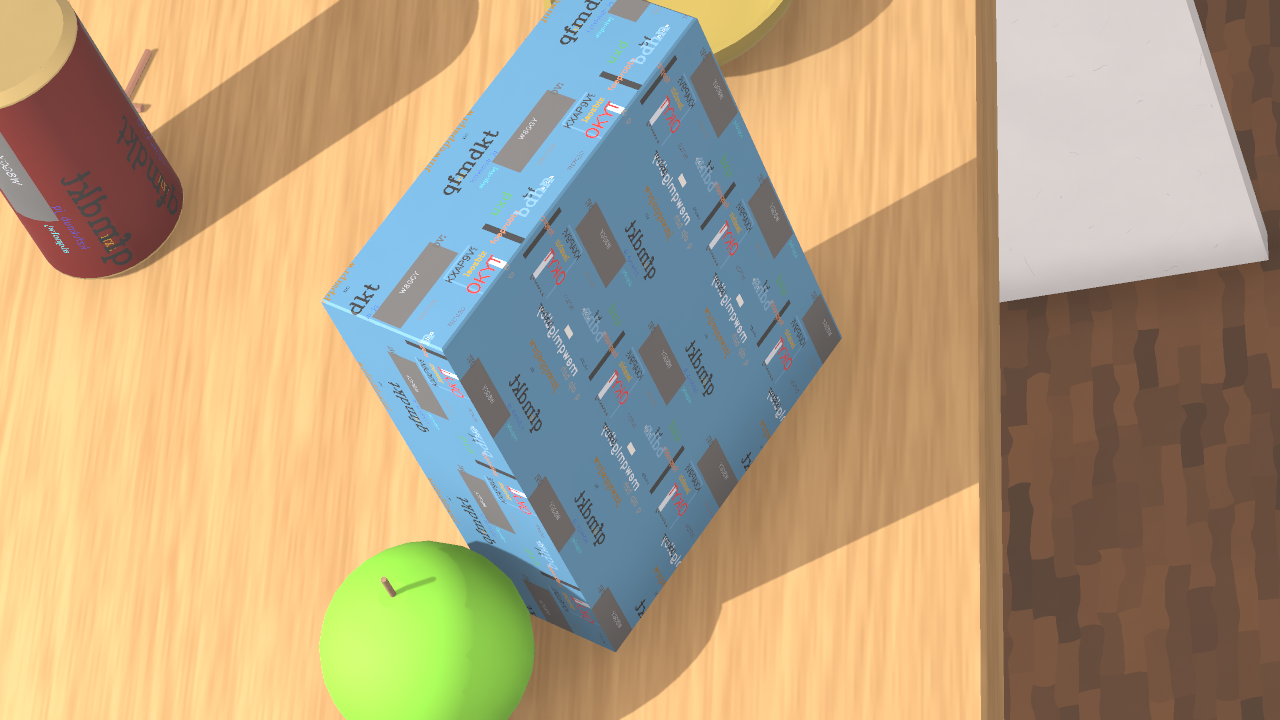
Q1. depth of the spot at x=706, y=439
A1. Roughly 1.62 m.

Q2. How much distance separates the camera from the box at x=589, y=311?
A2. It's about 1.54 m away.

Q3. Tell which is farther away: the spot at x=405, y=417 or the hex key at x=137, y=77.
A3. Probably the hex key at x=137, y=77.

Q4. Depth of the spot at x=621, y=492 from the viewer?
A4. 1.59 m.

